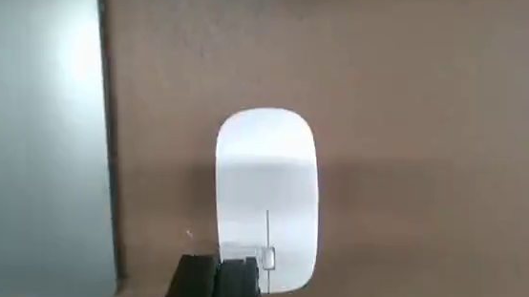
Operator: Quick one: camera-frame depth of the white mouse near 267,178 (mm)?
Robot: 213 mm
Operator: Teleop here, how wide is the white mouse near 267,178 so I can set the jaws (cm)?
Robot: 5.9 cm
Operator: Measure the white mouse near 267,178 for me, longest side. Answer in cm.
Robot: 11.0 cm
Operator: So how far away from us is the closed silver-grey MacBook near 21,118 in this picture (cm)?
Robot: 21.6 cm
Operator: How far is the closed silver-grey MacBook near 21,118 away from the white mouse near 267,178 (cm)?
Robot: 14.9 cm
